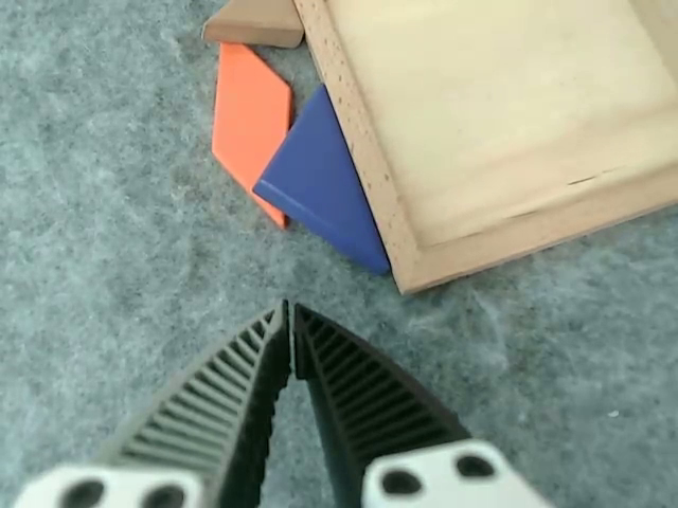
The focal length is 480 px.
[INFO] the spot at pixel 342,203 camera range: 13.5 cm
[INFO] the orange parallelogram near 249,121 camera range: 14.9 cm
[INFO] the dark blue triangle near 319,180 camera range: 13.6 cm
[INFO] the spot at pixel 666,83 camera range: 14.1 cm
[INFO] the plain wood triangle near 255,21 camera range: 15.2 cm
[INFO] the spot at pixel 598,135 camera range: 14.1 cm
